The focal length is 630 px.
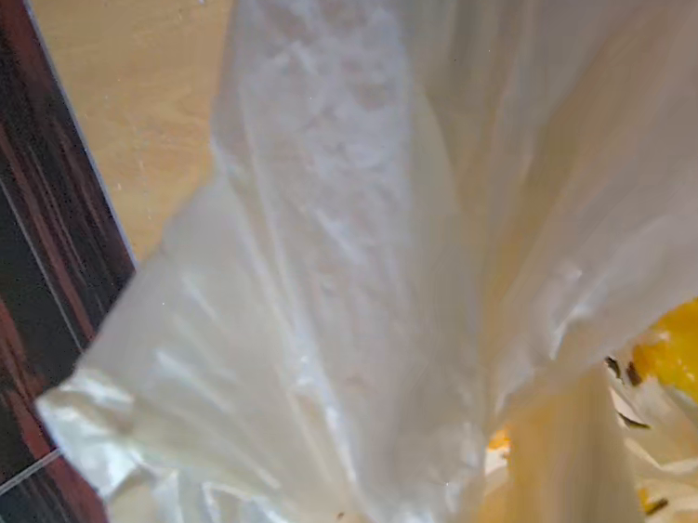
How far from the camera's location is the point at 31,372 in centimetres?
64.1

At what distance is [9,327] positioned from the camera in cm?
62.8

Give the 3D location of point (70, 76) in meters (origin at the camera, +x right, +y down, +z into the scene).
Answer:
(-0.206, -0.133, 0.533)

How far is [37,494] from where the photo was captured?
65.0 centimetres

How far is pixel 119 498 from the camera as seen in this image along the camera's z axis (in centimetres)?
11.9

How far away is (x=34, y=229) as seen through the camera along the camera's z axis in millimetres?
637

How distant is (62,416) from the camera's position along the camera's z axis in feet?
0.385

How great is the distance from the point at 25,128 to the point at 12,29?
80mm

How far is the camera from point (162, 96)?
463 millimetres

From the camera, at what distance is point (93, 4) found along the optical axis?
474mm

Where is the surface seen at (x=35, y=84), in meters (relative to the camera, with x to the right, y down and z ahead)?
(-0.272, -0.150, 0.633)

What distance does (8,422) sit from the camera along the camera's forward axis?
2.065ft

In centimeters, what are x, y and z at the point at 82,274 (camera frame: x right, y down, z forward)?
(-24.7, 1.2, 66.8)
